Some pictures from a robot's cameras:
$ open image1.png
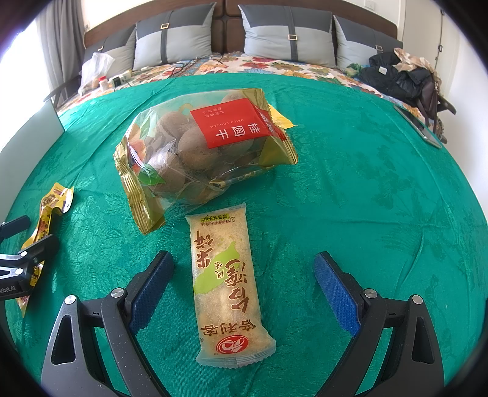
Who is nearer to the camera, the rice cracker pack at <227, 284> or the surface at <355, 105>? The rice cracker pack at <227, 284> is in front.
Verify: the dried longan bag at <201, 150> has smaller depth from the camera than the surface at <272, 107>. yep
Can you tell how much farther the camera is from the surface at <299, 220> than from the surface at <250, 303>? Roughly 44mm.
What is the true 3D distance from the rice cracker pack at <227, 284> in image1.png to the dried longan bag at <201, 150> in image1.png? Approximately 73mm.
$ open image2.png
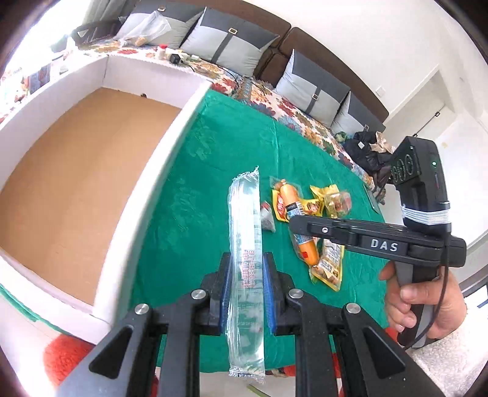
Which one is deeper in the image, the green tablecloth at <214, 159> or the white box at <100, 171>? the green tablecloth
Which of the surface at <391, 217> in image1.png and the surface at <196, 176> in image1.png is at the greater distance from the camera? The surface at <391, 217> in image1.png is the more distant one.
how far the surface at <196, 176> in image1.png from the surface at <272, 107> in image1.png About 150mm apart.
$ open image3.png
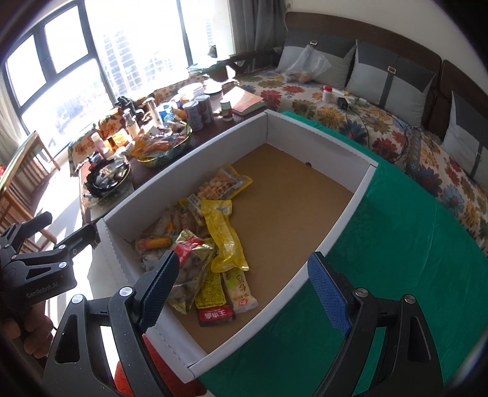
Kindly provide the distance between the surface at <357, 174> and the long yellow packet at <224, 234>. ~314mm
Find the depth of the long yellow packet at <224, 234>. It's 343mm away.
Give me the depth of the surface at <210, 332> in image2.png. It's roughly 66mm from the lens.
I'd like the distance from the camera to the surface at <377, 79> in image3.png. Around 731mm.
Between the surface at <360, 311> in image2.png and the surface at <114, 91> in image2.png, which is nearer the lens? That would be the surface at <360, 311> in image2.png.
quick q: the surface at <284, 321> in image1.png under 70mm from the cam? nope
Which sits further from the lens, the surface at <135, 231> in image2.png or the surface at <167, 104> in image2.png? The surface at <167, 104> in image2.png is farther.
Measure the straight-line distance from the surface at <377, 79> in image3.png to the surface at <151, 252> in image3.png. My estimate is 1382mm.
